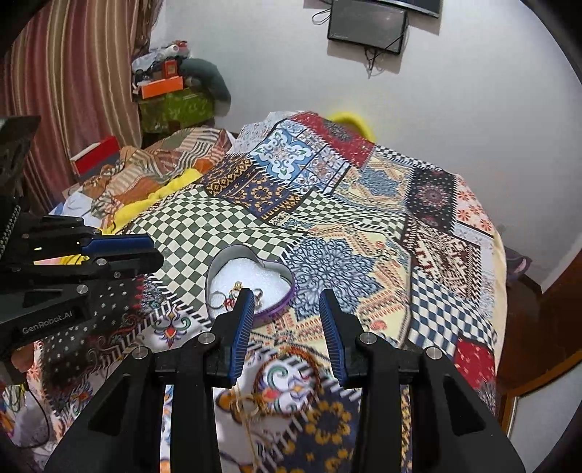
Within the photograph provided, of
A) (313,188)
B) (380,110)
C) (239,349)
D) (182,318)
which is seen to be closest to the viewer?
(239,349)

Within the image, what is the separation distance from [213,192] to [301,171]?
197mm

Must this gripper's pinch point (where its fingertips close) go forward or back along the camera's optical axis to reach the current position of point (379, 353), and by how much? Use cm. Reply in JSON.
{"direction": "back", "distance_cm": 6.2}

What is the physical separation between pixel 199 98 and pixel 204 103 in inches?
2.53

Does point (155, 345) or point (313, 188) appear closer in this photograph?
point (155, 345)

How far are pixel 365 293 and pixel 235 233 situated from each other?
196 mm

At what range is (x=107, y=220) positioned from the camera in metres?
0.539

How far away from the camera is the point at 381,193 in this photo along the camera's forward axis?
1.701 feet

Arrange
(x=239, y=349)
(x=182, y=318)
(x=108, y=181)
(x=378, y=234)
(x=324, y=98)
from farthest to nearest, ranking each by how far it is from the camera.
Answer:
(x=324, y=98) > (x=108, y=181) > (x=378, y=234) > (x=182, y=318) > (x=239, y=349)

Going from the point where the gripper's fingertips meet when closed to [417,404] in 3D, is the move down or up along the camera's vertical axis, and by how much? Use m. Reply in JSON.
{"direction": "down", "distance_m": 0.018}

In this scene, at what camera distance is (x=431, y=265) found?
31.7cm

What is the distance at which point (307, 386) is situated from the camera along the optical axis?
16.0cm

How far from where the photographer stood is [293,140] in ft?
1.666

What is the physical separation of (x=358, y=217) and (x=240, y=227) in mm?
203

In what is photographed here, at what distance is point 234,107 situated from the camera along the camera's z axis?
142.3 cm

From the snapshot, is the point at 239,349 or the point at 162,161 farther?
the point at 162,161

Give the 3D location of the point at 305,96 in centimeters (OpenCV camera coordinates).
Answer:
(13.5, -87.3, 116.3)

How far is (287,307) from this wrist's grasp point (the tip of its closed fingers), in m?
0.123

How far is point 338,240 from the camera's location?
1.045 feet

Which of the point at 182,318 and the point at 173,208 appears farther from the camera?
the point at 173,208

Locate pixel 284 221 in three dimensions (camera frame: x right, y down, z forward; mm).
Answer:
(2, -34, 386)

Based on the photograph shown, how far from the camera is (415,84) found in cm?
80.8

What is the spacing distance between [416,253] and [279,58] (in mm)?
1370

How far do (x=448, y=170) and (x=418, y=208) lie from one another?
0.870 metres

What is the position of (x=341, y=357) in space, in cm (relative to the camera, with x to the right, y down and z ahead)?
(2.1, 4.2, 7.2)

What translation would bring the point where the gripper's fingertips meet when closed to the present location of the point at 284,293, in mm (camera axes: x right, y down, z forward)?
(0, 20, 107)

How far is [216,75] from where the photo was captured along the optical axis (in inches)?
45.76
